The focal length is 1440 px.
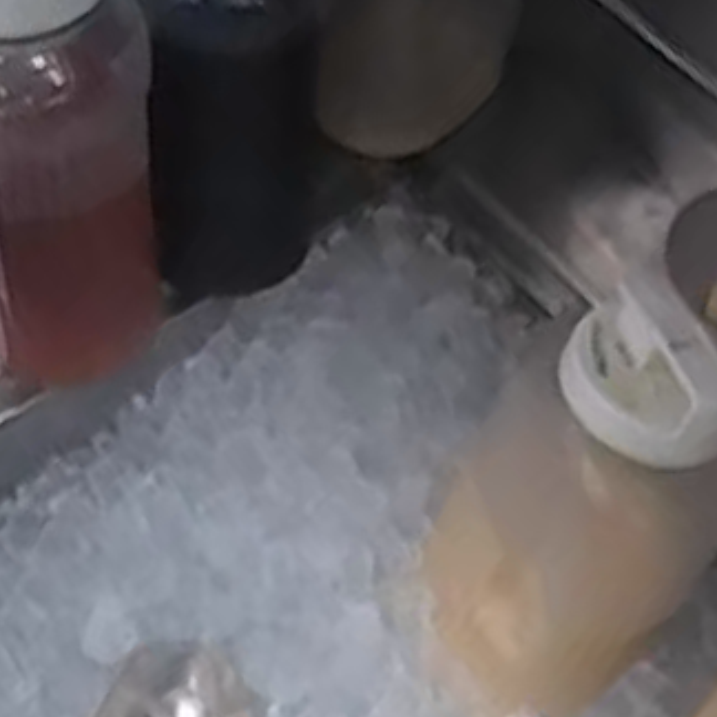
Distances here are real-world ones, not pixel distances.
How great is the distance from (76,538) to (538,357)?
30.6 cm

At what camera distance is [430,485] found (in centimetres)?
83.0

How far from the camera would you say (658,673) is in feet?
2.562

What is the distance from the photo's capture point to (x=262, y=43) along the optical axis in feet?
2.152

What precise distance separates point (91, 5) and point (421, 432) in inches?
13.48

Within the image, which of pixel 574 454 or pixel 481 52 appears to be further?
pixel 481 52

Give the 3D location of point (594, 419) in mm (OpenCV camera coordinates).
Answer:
(107, 28, 663)

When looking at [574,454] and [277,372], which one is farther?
[277,372]

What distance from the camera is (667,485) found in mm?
667

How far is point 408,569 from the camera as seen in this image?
2.665 feet

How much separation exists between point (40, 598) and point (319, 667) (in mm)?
169

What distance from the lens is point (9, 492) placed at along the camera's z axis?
32.78 inches

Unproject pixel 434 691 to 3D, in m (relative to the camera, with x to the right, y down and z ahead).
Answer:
(0.041, 0.180, 0.781)

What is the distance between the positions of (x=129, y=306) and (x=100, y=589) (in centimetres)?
17.5

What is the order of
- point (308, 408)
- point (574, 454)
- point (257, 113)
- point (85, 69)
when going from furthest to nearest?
point (308, 408) → point (257, 113) → point (574, 454) → point (85, 69)

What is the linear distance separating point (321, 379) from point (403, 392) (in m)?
0.049

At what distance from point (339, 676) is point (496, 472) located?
0.494 feet

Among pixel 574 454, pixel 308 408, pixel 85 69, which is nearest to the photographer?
pixel 85 69

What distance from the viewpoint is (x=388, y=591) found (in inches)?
31.97

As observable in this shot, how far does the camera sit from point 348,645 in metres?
0.806

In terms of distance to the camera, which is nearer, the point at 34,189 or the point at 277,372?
the point at 34,189

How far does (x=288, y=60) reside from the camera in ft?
2.452

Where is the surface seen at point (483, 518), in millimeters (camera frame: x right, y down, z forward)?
(66, 85, 766)
